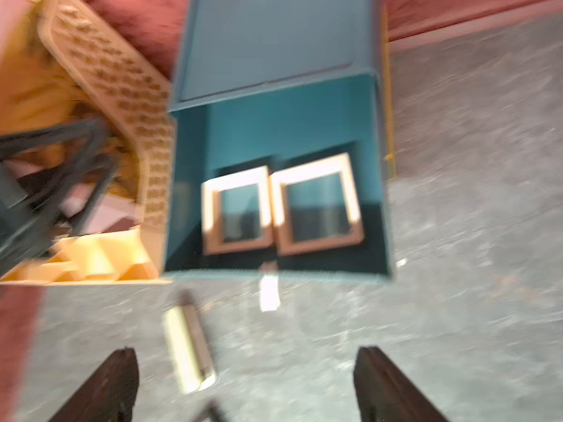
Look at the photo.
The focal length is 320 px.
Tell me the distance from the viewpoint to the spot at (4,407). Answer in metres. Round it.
About 0.59 metres.
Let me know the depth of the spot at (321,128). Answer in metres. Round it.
About 0.31 metres.
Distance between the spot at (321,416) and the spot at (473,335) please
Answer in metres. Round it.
About 0.18 metres.
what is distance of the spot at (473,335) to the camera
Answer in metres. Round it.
About 0.37 metres.
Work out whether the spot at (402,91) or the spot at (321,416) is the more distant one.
The spot at (402,91).
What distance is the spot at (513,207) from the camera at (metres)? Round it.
About 0.38 metres.
